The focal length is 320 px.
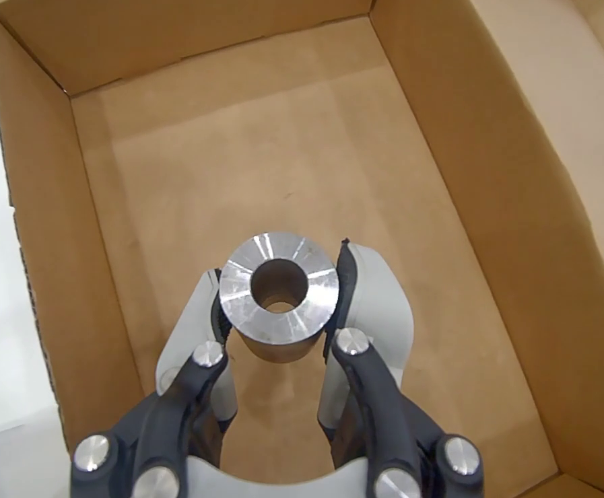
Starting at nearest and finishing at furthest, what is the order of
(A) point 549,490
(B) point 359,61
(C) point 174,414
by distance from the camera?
1. (C) point 174,414
2. (A) point 549,490
3. (B) point 359,61

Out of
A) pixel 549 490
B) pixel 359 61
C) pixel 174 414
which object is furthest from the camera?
pixel 359 61

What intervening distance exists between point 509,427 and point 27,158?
0.270m

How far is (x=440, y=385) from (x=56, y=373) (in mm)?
176

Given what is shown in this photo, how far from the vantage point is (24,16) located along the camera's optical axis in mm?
143

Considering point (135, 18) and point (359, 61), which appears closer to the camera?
point (135, 18)

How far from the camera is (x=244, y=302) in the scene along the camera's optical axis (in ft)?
0.336

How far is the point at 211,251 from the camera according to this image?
179 millimetres

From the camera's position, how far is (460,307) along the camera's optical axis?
0.592 ft

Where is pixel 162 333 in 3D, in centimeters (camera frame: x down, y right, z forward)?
(4.5, -7.5, 16.7)

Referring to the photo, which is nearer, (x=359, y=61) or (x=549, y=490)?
(x=549, y=490)

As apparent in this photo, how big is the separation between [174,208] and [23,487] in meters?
0.171

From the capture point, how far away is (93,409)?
11.6 cm

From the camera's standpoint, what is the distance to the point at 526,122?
13.9 cm

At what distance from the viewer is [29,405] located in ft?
0.519

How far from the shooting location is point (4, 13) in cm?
13.8

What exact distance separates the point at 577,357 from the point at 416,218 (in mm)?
103

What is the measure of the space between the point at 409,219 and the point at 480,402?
109 mm

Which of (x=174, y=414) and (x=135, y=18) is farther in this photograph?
(x=135, y=18)

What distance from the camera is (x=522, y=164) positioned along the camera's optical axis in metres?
0.146

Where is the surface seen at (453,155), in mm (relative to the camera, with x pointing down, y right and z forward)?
(-52, 84, 184)

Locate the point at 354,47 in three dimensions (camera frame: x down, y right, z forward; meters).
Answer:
(-0.131, 0.033, 0.214)

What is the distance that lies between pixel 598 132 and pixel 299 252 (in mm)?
172
